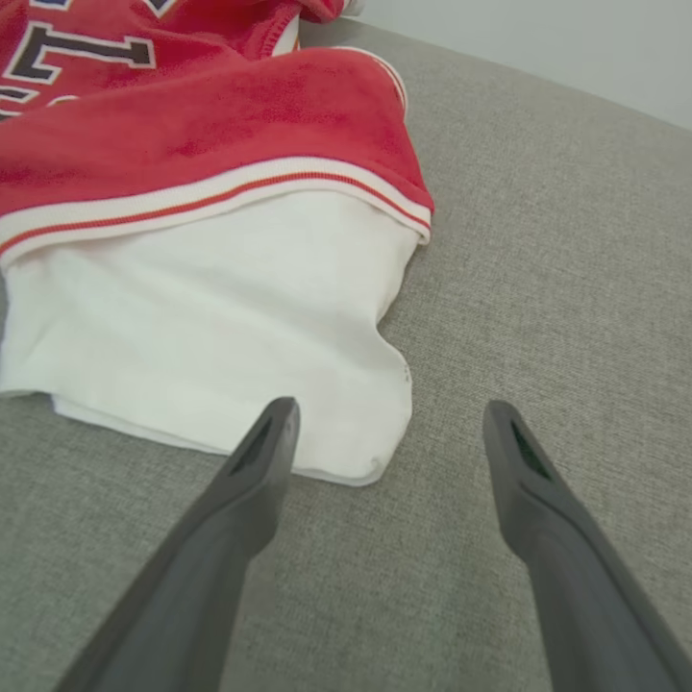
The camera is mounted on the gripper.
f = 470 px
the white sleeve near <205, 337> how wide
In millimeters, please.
80 millimeters
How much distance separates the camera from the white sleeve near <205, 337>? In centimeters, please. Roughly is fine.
15 centimeters
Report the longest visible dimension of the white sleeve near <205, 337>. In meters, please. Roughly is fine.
0.12 meters
